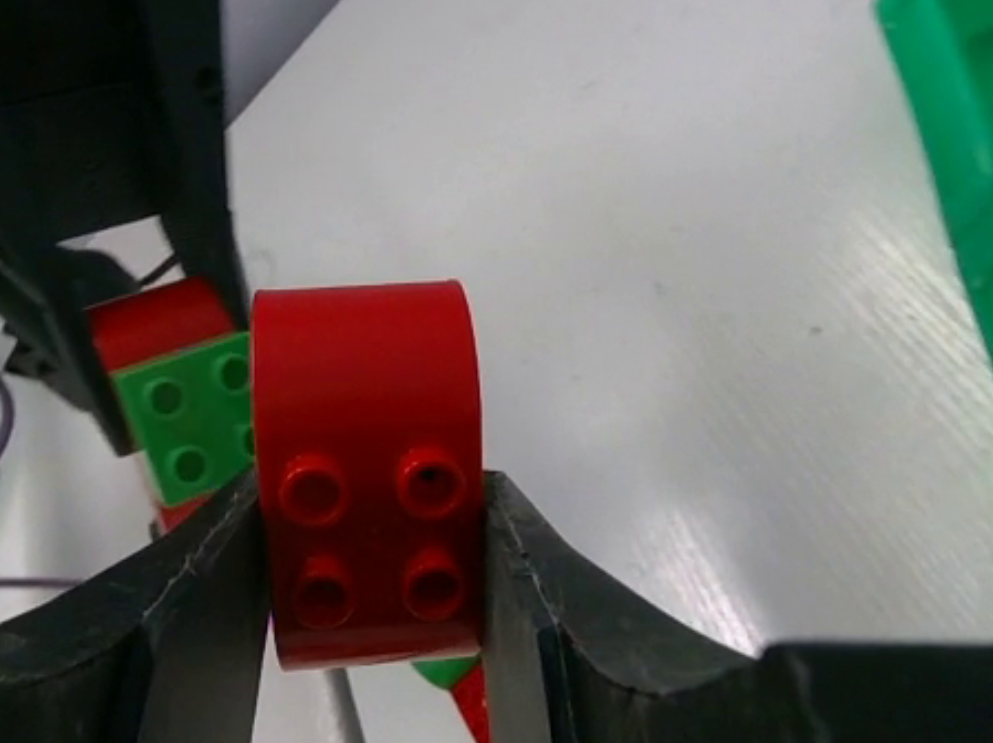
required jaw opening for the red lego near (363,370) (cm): 3.2
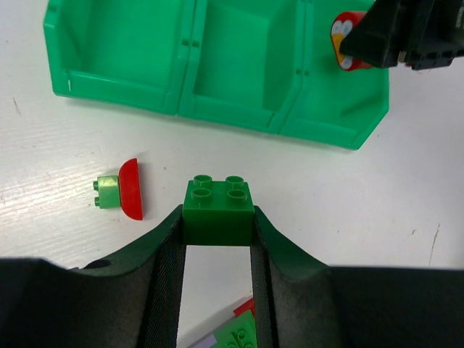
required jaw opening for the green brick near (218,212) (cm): 3.2
